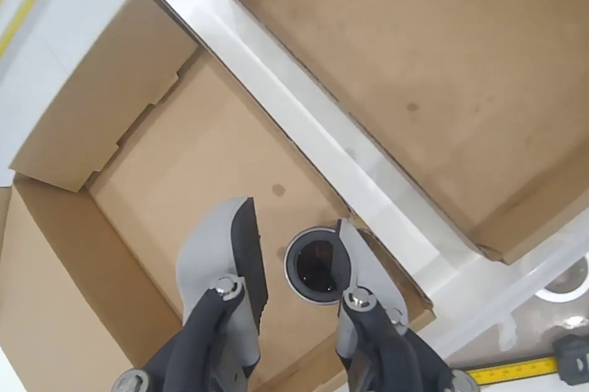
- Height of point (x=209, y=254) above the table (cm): 15.8
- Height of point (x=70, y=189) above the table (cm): 2.5
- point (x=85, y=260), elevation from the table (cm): 4.7
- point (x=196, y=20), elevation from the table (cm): 0.0
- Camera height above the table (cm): 25.6
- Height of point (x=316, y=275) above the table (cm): 6.1
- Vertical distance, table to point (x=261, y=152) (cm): 0.0
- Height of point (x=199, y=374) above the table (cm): 19.5
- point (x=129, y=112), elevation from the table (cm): 2.4
